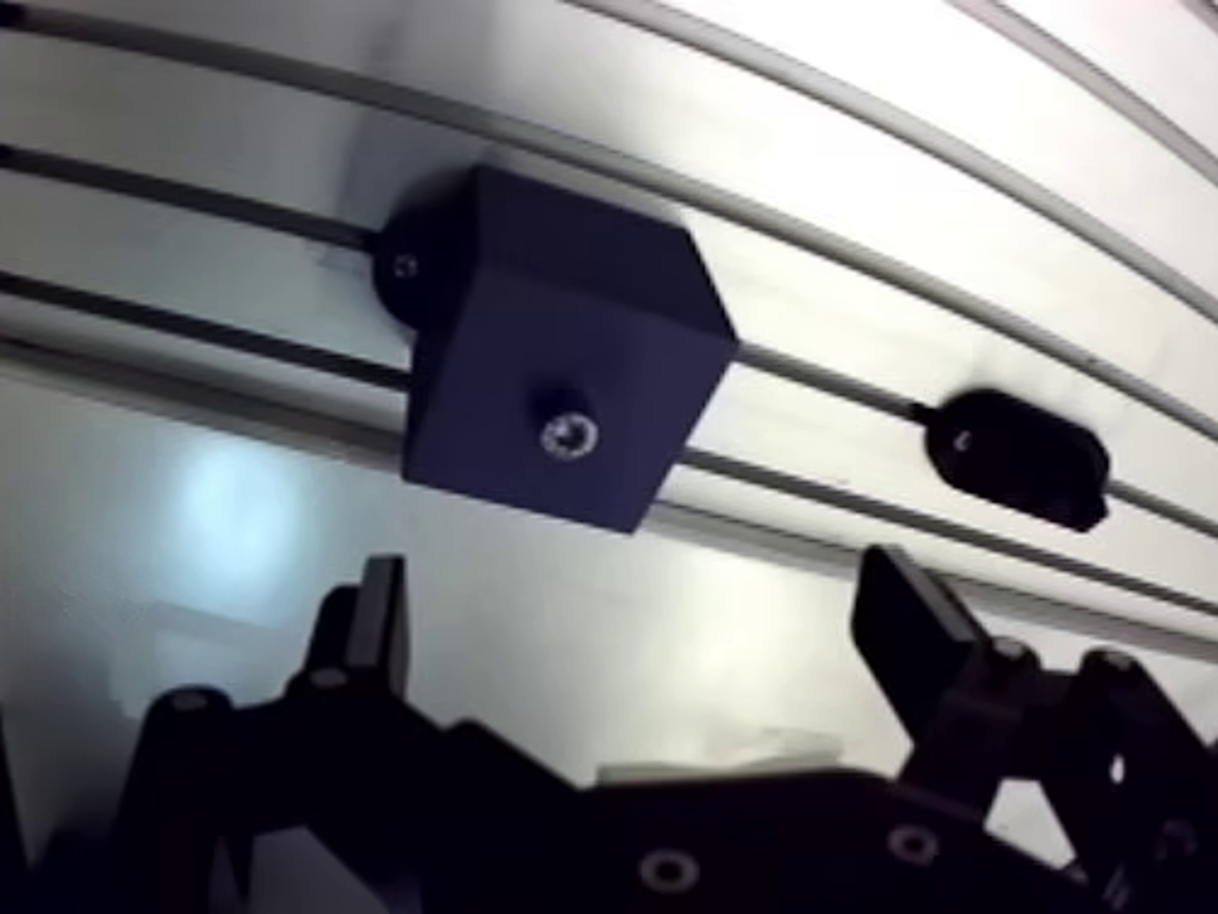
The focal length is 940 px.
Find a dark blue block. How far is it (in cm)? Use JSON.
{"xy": [553, 341], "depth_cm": 24.3}
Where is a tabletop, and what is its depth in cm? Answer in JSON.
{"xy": [251, 523], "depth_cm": 36.2}
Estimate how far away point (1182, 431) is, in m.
0.344
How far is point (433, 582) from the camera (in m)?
0.385
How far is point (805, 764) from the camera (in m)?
0.479
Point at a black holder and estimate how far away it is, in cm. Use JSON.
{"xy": [1015, 455], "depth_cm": 33.3}
